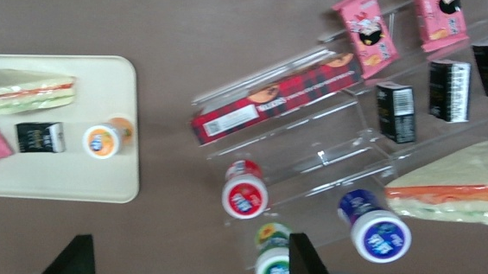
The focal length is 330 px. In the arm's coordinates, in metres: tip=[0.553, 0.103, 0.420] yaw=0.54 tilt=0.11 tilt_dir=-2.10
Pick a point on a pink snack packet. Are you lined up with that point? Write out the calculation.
Pink snack packet: pixel (358, 9)
Spot straight below the gripper: (231, 119)
Error right in the picture ≈ 0.177 m
Error up in the picture ≈ 0.148 m
Picture right, in the arm's axes = (cos(yaw), sin(yaw)) = (cos(0.54), sin(0.54)) = (0.858, 0.514)
Picture up, in the arm's axes = (-sin(yaw), cos(yaw)) = (-0.514, 0.858)
Move = error right × picture right + error up × picture up = 0.177 × (0.858, 0.514) + 0.148 × (-0.514, 0.858) = (0.076, 0.218) m
Target = tip + move = (0.553, 0.103) + (0.076, 0.218) = (0.629, 0.321) m
Distance to move = √(0.076² + 0.218²) = 0.231 m
Lined up (within 0.02 m)? 0.231 ≥ 0.02, so no
